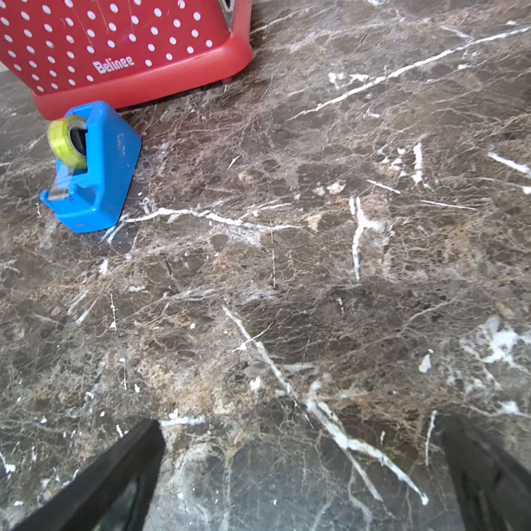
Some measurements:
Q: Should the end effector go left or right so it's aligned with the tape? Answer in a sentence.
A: With the gripper as reference, the tape sits to the left.
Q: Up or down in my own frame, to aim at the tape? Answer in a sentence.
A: In the camera picture, the vertical way to aim at the tape is up.
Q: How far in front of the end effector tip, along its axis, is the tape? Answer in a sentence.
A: Along where the gripper points, the separation between its tips and the tape is 22.5 centimetres.
